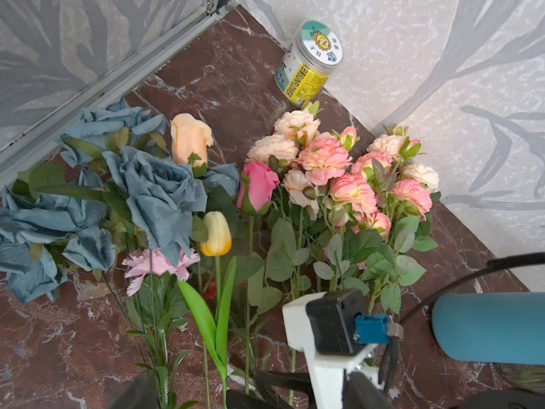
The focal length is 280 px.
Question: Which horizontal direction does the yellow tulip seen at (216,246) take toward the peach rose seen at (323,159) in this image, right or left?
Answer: right

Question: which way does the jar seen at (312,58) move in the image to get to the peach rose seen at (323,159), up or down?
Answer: down

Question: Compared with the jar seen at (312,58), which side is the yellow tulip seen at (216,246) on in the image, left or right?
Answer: left

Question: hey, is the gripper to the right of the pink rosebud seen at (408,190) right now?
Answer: no

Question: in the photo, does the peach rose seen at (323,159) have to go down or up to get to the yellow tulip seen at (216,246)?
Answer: down

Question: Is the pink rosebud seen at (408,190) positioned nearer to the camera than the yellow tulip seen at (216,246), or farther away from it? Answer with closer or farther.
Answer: farther

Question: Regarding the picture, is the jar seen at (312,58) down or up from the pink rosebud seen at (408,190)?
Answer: up

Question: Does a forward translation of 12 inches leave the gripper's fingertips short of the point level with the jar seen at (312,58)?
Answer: yes

